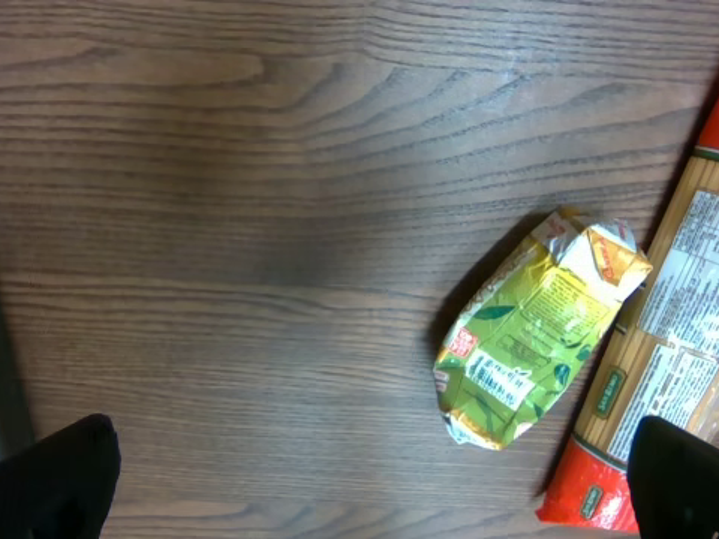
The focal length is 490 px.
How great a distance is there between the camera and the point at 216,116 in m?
0.256

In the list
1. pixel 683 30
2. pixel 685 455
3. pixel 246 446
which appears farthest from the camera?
pixel 246 446

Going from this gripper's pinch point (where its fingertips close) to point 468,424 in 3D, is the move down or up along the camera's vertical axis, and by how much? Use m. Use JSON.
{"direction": "down", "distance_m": 0.050}

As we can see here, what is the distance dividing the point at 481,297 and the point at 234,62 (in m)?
0.176

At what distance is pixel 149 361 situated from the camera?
0.997 ft

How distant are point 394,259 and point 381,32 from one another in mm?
119

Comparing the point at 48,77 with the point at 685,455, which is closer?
the point at 685,455

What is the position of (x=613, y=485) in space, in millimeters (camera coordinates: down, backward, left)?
(132, -292, -155)

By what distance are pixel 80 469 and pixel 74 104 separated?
0.233 metres

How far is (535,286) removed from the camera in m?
0.240

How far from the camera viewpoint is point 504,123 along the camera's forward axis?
25.5cm

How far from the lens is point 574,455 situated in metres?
0.308

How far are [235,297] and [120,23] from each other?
0.504 feet

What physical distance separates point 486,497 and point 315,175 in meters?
0.249

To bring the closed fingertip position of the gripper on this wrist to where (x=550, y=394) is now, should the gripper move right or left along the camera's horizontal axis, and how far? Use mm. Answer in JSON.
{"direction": "right", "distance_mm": 101}

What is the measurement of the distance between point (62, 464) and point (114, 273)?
0.751 feet

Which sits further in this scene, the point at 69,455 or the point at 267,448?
the point at 267,448

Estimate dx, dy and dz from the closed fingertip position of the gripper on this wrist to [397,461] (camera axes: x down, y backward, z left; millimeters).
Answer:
(96, -231, -25)

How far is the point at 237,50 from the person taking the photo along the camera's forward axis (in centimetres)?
24.5

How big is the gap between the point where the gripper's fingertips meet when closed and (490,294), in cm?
17.6

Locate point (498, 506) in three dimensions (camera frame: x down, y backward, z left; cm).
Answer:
(16.7, -33.9, -9.7)

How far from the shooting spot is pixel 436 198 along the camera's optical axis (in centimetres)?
26.8

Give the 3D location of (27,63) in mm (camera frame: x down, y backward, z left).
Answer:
(-105, -248, 169)

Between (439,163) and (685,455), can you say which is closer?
(685,455)

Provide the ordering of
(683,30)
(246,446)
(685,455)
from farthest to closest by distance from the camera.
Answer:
(246,446) → (683,30) → (685,455)

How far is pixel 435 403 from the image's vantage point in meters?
0.312

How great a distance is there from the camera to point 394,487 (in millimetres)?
333
